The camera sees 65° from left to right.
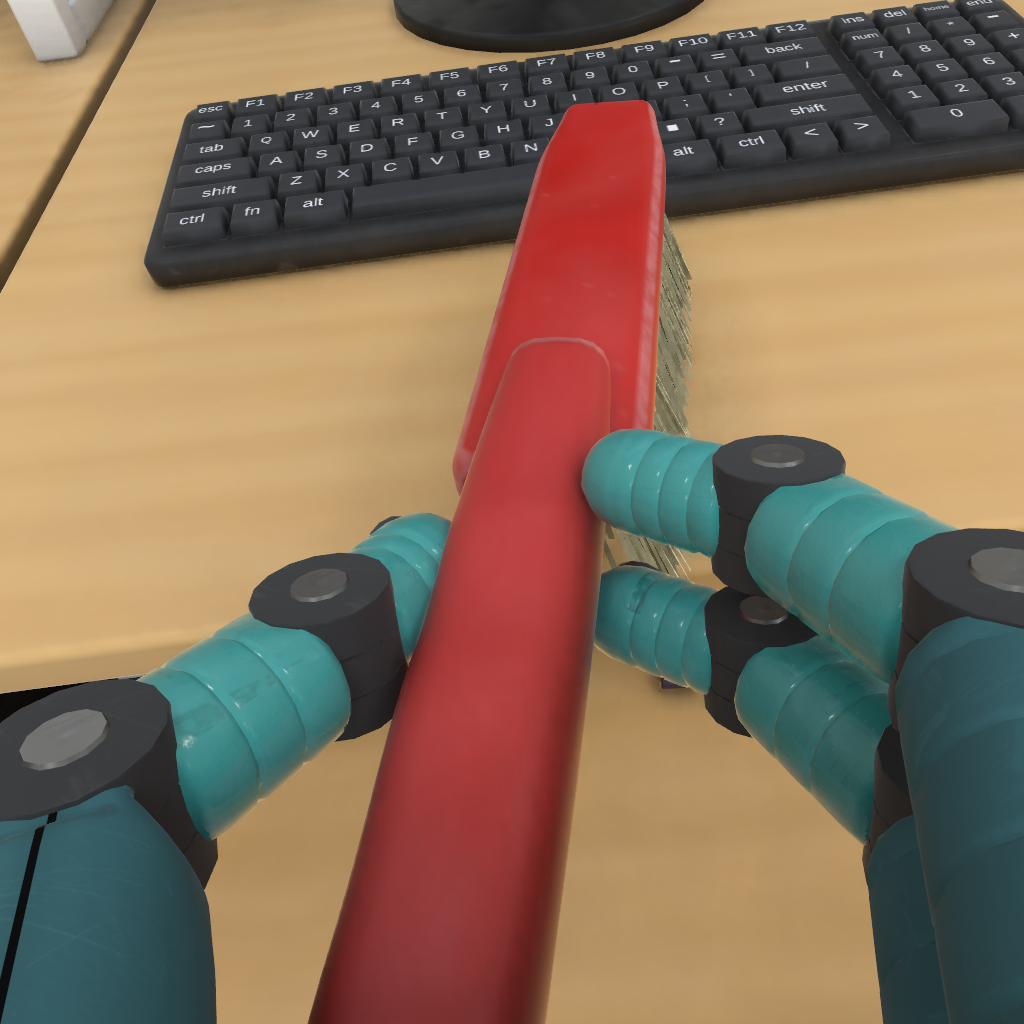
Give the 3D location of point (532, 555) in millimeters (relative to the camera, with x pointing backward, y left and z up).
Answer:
(-110, -3, -6)

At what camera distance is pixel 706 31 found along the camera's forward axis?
0.465 m

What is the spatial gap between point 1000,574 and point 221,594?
8.30 inches

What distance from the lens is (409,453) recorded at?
0.268 m

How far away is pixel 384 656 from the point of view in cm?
10.5

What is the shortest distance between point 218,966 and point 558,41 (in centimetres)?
47.9

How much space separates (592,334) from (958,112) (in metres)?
0.281

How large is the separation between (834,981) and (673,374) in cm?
19.2

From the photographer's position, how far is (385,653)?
105 mm

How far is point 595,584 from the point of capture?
114mm

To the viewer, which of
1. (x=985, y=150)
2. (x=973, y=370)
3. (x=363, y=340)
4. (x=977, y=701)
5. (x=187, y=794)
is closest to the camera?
(x=977, y=701)

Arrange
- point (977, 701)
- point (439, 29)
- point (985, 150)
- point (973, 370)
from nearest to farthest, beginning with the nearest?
point (977, 701), point (973, 370), point (985, 150), point (439, 29)

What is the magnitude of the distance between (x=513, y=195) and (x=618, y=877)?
266 mm

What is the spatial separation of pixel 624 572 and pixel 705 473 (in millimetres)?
27

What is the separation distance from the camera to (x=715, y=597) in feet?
0.383

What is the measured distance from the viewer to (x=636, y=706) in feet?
1.026

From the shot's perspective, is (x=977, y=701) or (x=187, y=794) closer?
(x=977, y=701)

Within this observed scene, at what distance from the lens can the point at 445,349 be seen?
30.1 centimetres

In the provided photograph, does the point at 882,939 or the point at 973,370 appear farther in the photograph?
the point at 973,370

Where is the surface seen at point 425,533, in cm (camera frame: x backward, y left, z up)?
(-11.9, 1.3, -0.3)

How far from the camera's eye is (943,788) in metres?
0.057

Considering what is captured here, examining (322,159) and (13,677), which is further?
(322,159)

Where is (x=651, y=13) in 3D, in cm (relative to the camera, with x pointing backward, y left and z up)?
(-46.9, -8.1, 28.9)
